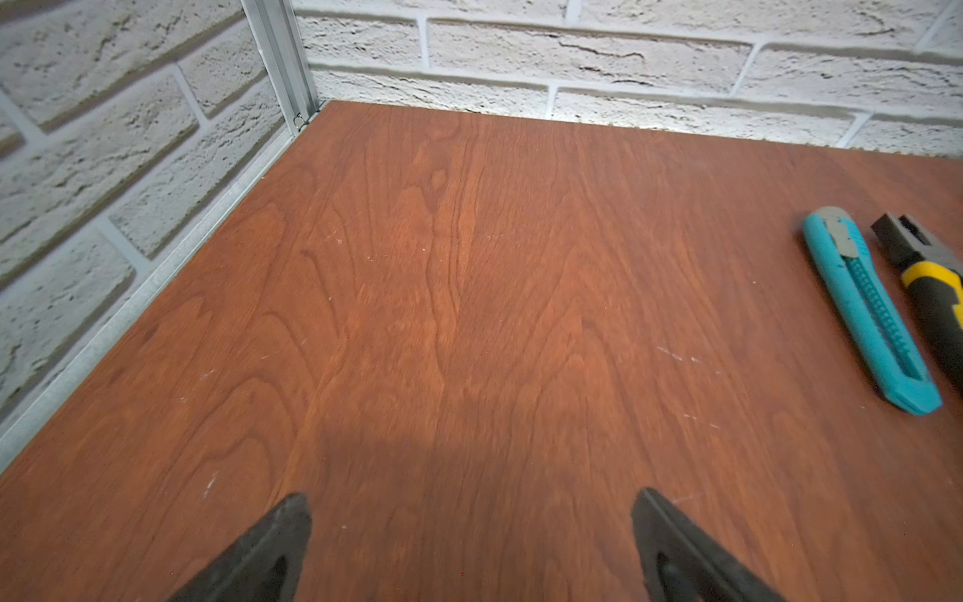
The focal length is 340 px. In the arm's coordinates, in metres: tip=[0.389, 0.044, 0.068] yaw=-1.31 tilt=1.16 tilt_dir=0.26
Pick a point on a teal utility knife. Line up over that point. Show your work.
Teal utility knife: pixel (834, 239)
Going straight down, the gripper lands at: (473, 537)
Gap right in the picture ≈ 0.248 m
Gap up in the picture ≈ 0.162 m
Picture right, in the arm's axes = (cos(yaw), sin(yaw)) = (cos(-1.31), sin(-1.31)) = (0.258, -0.966)
Picture up, in the arm's axes = (-sin(yaw), cos(yaw)) = (0.966, 0.258)
Move = gap right × picture right + gap up × picture up = 0.248 × (0.258, -0.966) + 0.162 × (0.966, 0.258) = (0.220, -0.198) m
Goal = tip + move = (0.389, 0.044) + (0.220, -0.198) = (0.609, -0.154) m
Distance to move = √(0.220² + (-0.198)²) = 0.296 m
Lined up to begin with (within 0.02 m)? 0.296 ≥ 0.02, so no
